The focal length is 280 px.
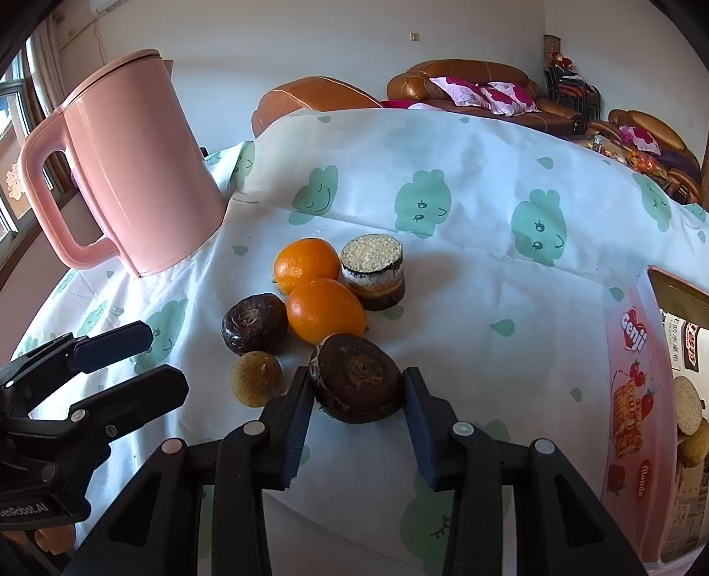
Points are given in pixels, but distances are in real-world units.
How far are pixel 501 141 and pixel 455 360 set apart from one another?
0.582ft

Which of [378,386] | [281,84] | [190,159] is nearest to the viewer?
[378,386]

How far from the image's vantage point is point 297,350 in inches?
5.70

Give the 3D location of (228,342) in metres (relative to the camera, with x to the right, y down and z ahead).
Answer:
(-0.068, 0.029, 0.138)

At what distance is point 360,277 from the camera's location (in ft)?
0.472

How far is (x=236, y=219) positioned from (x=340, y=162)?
107 mm

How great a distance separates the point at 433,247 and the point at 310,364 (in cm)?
11.6

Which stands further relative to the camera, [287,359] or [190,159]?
[190,159]

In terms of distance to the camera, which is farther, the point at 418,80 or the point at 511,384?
the point at 418,80

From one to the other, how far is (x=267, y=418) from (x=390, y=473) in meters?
0.057

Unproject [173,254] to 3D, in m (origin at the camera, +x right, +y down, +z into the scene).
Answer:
(-0.176, -0.035, 0.232)

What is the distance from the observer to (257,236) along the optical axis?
0.222m

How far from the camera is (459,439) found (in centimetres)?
6.9

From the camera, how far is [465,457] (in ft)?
0.207

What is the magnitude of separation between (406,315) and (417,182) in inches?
4.59

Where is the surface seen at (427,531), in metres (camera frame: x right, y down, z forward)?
(0.029, 0.094, 0.076)

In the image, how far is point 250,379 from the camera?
0.115m

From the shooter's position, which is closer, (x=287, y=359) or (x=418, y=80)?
(x=287, y=359)

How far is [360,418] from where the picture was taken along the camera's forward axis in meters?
0.100

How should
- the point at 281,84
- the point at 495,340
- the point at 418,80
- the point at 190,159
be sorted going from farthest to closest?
the point at 418,80 > the point at 281,84 > the point at 190,159 > the point at 495,340

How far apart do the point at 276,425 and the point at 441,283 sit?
0.123 m

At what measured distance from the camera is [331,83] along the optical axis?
979 mm

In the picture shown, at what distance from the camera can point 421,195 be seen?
0.208 metres
